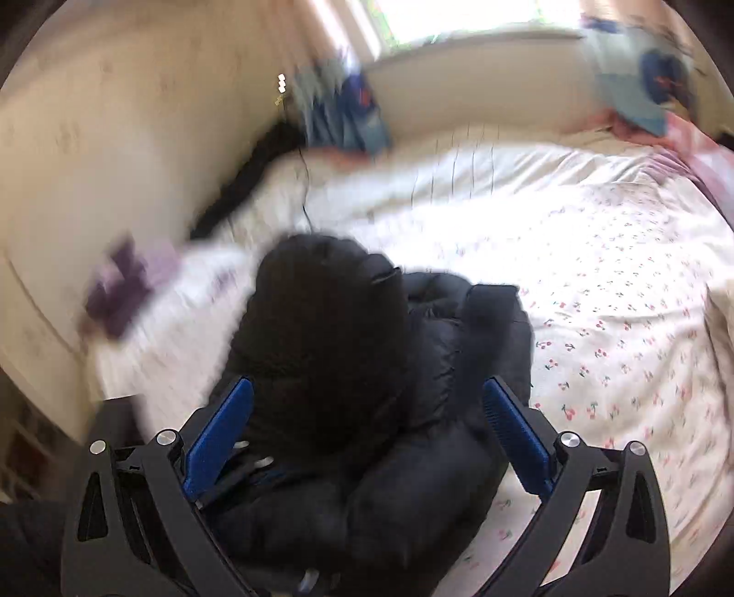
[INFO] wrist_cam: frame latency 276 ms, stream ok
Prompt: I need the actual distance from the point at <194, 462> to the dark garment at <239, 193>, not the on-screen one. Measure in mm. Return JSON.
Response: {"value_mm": 1120}

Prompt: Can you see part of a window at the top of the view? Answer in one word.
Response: Yes

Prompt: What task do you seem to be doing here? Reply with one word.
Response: Folding

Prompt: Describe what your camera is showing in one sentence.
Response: Two gripper fingers with blue pads are in front of a black puffy jacket on a bed with a floral sheet, with a window and curtains behind it.

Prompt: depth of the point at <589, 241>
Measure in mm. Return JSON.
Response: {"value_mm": 380}

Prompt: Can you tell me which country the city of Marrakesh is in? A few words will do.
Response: Morocco

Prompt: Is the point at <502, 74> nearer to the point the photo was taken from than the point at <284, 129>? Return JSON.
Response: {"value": true}

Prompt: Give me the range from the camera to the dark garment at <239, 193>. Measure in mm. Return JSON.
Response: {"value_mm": 980}

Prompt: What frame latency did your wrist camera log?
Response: 276 ms

